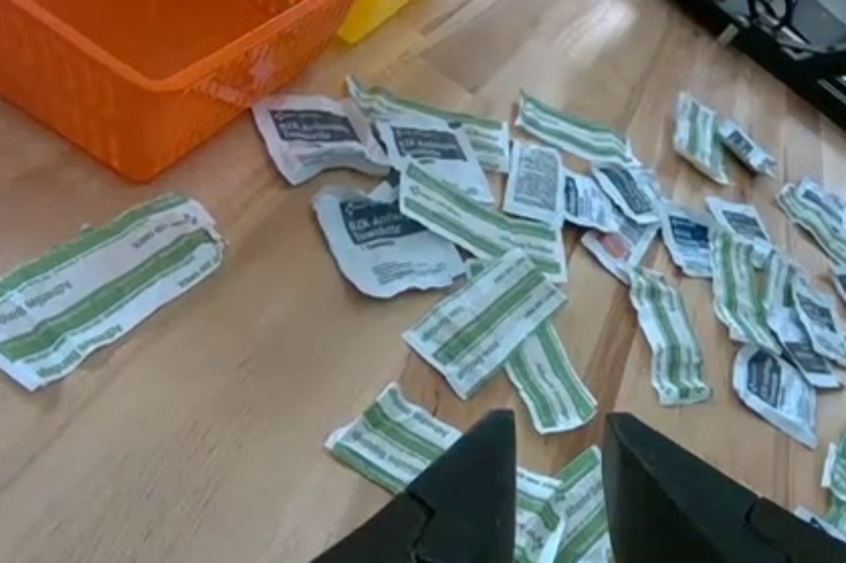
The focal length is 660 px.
[INFO] end effector lateral offset to the green-striped adhesive bandage packet at (65, 303) (cm): 14.3 left
